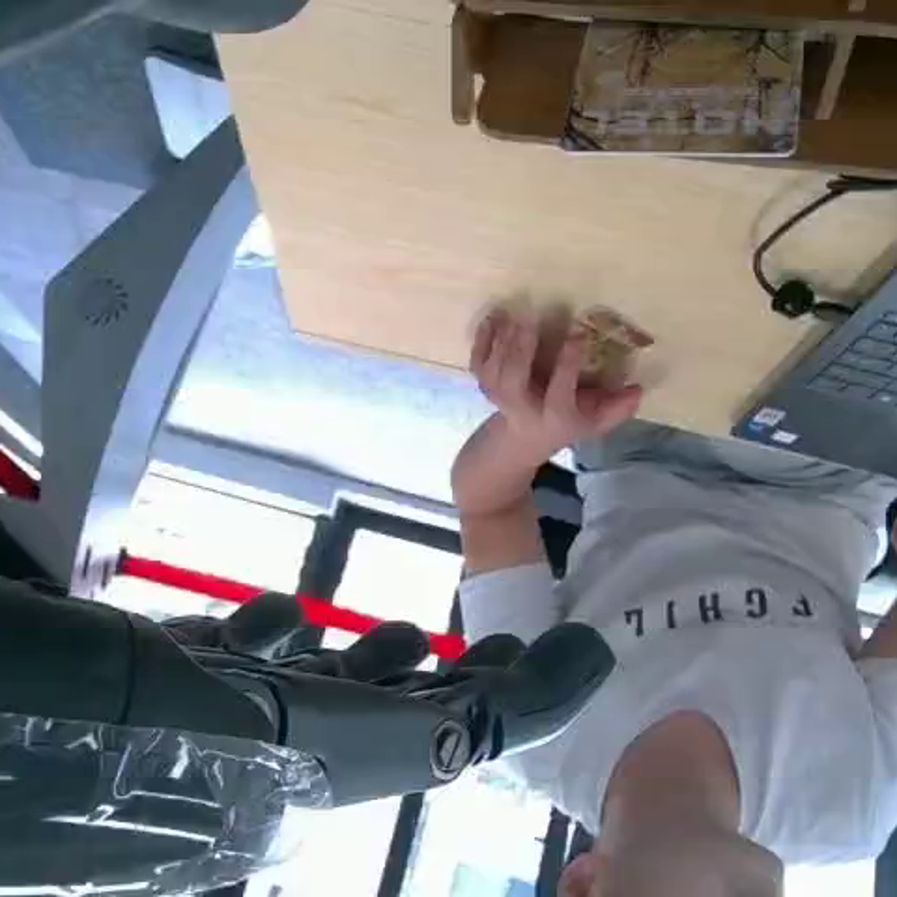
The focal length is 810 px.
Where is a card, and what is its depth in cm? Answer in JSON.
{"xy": [688, 88], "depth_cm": 20.1}
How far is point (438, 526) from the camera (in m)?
3.519
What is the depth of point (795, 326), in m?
0.512
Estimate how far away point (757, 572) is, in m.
0.871
